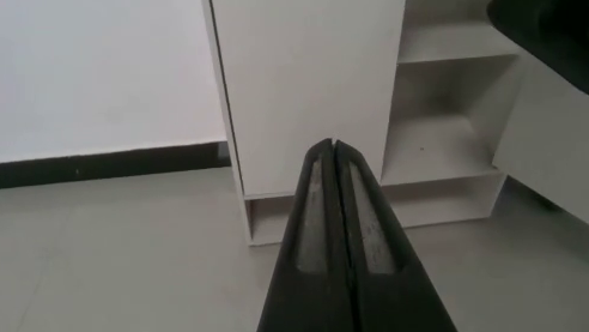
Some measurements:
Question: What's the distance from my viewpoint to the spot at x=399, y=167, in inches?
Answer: Approximately 24.2 in.

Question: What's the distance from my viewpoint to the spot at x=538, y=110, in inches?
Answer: Approximately 19.8 in.

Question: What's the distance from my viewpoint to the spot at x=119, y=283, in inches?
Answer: Approximately 23.9 in.

